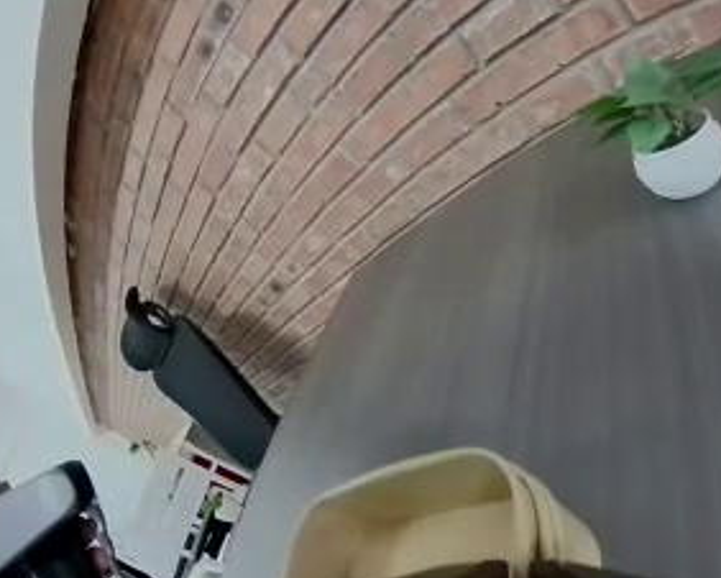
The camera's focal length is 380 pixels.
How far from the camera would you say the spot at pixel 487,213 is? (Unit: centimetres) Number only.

44.6

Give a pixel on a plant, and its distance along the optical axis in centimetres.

671,136, 17.6 cm

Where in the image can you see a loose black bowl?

Not visible.

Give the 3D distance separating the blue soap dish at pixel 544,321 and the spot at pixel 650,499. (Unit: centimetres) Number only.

Not in view.

